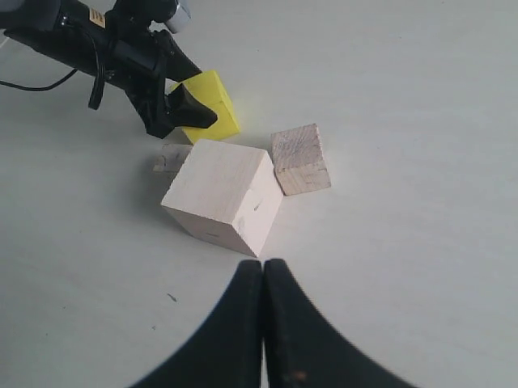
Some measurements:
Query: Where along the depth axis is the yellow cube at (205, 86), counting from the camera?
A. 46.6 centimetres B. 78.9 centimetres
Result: A
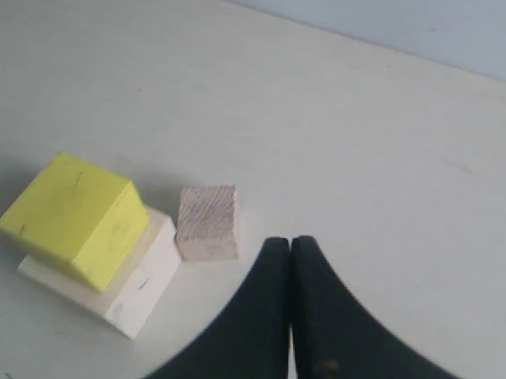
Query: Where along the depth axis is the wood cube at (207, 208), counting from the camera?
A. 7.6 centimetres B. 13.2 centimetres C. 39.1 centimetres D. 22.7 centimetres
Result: C
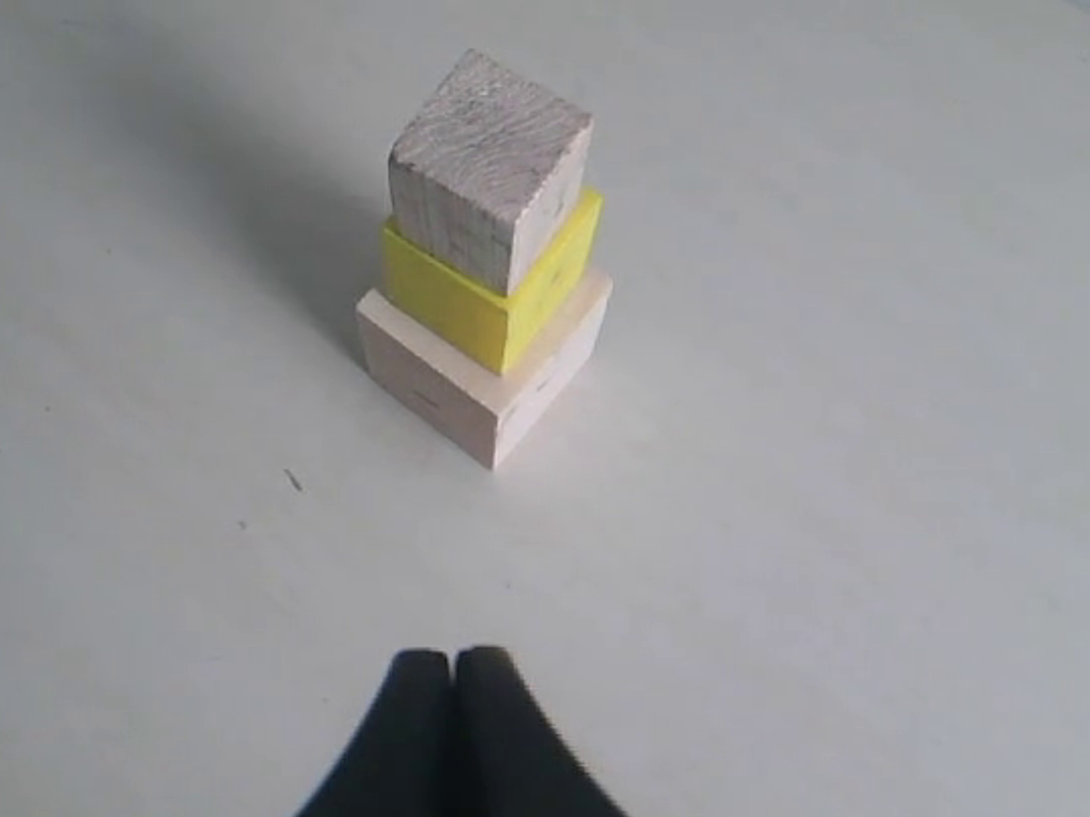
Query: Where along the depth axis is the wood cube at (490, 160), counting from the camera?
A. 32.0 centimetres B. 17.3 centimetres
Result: A
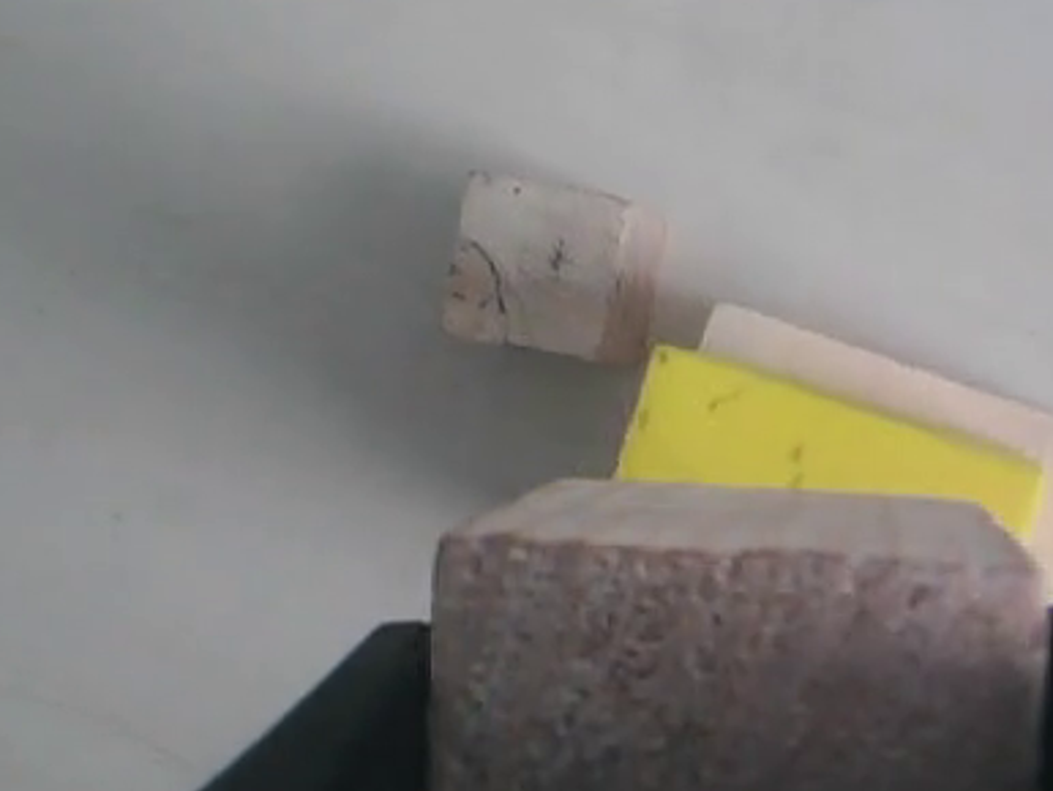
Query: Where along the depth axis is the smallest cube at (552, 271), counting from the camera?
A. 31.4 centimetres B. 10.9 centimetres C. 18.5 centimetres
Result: A
